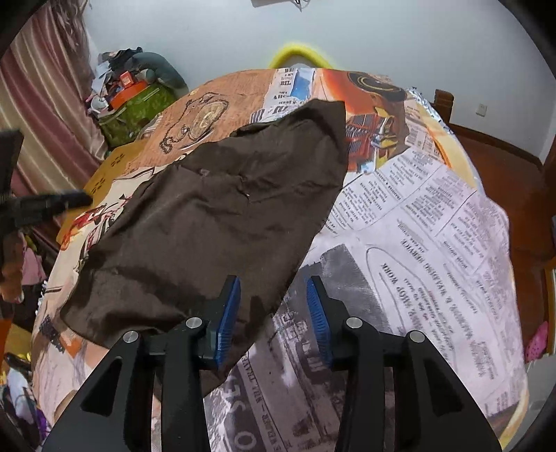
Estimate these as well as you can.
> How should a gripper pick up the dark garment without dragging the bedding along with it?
Pinch only a raised fold or edge of the garment and lift it slowly straight up before moving it sideways.
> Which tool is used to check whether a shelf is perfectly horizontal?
A spirit level
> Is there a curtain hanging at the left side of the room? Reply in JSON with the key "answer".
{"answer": "yes"}
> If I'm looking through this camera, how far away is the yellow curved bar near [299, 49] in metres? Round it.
0.93 m
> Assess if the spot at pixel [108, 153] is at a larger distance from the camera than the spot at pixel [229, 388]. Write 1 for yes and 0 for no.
1
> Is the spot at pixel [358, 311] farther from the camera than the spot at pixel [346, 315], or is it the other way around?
The spot at pixel [358, 311]
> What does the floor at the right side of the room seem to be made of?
It seems to be made of reddish-brown wood or a wood-look material.
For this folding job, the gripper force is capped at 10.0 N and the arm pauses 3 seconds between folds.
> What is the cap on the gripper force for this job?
10.0 N
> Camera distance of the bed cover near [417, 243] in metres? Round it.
0.14 m
